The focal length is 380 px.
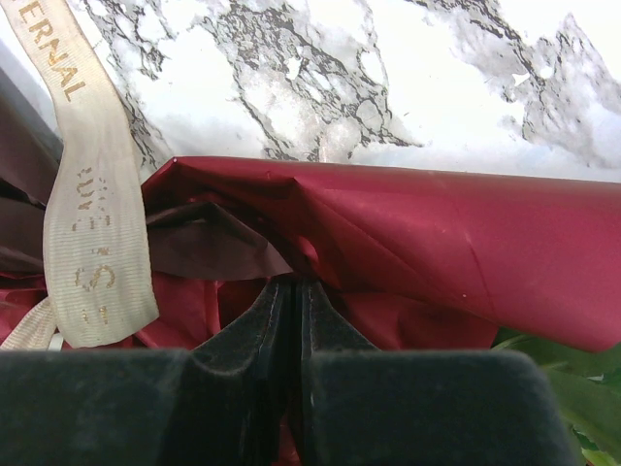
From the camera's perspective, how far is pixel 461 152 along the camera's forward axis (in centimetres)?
14.8

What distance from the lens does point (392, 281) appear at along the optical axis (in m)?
0.110

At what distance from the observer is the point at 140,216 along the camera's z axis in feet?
0.357

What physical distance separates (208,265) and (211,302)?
13 millimetres

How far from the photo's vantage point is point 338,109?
0.150 meters

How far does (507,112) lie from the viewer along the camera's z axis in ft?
0.474

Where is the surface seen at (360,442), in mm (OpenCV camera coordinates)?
(4, 16, 29)

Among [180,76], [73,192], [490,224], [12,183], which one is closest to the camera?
[490,224]

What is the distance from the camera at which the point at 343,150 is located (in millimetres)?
152

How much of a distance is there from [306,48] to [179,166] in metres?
0.070

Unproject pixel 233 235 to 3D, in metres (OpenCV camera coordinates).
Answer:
(-0.028, 0.000, 0.135)

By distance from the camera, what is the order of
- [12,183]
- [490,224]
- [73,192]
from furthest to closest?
[12,183], [73,192], [490,224]

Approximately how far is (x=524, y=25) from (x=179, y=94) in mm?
136

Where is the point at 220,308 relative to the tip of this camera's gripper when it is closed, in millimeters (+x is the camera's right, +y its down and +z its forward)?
(-27, 6, -15)

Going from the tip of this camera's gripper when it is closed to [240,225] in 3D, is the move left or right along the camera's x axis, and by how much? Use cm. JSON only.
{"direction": "left", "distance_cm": 2.0}

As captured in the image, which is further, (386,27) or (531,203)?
(386,27)

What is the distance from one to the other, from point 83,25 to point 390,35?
0.126 meters

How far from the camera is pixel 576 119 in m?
0.143

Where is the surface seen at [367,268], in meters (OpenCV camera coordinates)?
(0.016, 0.010, 0.114)

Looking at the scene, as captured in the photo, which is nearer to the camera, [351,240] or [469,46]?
[351,240]

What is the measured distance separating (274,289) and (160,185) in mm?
54

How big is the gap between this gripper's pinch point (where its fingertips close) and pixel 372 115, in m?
0.073

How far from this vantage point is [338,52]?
0.484 ft

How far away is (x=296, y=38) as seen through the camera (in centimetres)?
14.8

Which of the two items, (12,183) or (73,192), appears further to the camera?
(12,183)

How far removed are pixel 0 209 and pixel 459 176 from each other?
0.147 meters
